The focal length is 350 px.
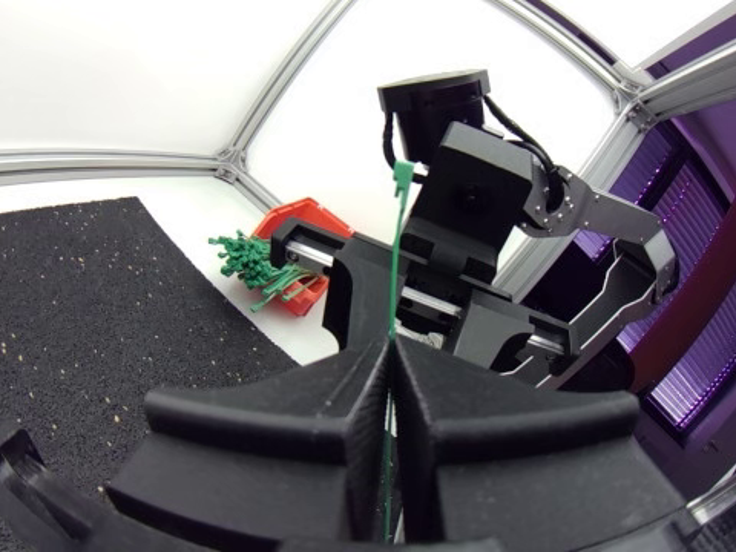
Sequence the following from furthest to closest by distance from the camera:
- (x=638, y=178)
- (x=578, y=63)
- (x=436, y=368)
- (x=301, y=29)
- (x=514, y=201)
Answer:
(x=638, y=178), (x=301, y=29), (x=578, y=63), (x=514, y=201), (x=436, y=368)

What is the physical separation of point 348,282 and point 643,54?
74.6cm

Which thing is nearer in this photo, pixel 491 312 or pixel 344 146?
pixel 491 312

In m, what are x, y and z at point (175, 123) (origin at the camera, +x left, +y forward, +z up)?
(0.409, 0.596, 0.308)

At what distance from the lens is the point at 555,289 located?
1747 mm

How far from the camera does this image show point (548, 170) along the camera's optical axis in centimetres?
20.1

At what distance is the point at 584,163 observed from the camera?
627mm

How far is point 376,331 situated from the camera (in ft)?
0.413

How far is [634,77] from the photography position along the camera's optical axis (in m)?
0.495

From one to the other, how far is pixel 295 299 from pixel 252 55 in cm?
54.9

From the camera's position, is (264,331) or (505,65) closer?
(264,331)

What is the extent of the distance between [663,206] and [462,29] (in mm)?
2408

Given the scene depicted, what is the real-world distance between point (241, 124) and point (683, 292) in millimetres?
2486

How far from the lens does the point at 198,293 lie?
436 millimetres

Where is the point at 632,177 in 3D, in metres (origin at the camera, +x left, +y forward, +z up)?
(-1.991, 1.990, 0.715)

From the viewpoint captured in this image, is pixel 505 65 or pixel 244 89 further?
pixel 244 89

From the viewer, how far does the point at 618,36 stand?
42.8 cm

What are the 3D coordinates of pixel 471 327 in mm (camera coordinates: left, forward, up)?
(-41, 132, -21)

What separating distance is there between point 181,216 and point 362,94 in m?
0.483

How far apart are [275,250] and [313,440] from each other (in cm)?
13.7

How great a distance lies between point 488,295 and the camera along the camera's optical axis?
0.499 feet

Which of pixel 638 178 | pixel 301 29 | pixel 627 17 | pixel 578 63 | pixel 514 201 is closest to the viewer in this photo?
pixel 514 201

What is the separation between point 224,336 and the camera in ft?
1.350
